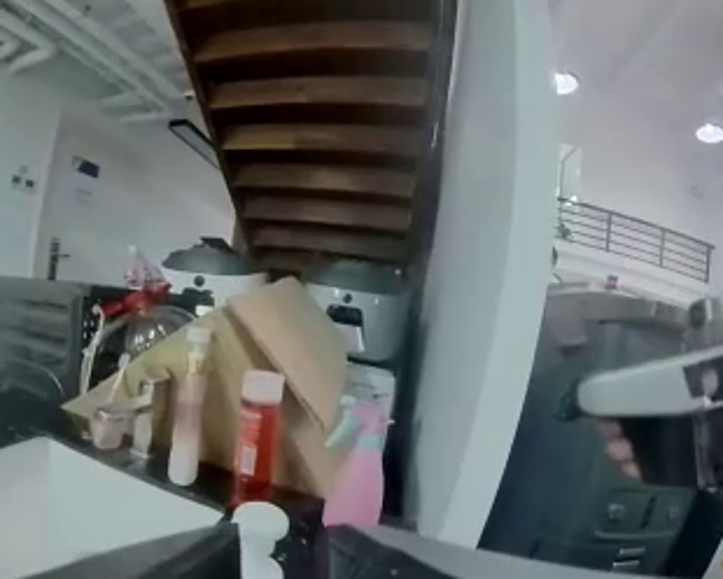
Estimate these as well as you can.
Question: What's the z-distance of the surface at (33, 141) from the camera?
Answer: 1.82 metres

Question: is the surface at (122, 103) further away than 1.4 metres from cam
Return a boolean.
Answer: true

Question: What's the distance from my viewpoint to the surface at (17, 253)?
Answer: 1.78 metres

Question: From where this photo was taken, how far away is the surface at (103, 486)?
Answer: 0.44 metres

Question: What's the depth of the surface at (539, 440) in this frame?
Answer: 0.83 metres

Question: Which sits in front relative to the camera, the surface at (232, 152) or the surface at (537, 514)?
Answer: the surface at (537, 514)

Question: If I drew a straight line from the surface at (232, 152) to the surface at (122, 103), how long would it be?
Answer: 1.33 metres

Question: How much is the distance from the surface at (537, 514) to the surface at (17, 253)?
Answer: 3.17 metres

